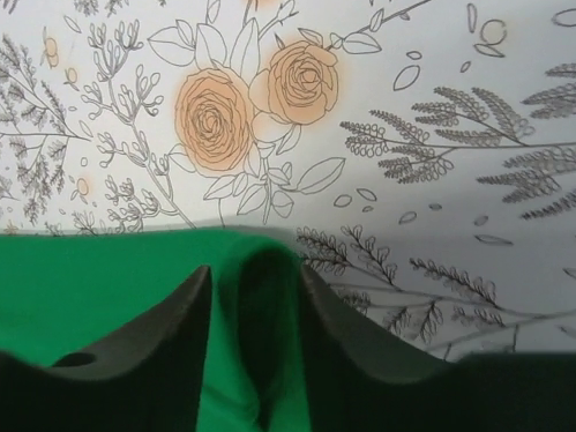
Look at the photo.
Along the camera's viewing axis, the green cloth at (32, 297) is 274 millimetres out.
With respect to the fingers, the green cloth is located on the left.
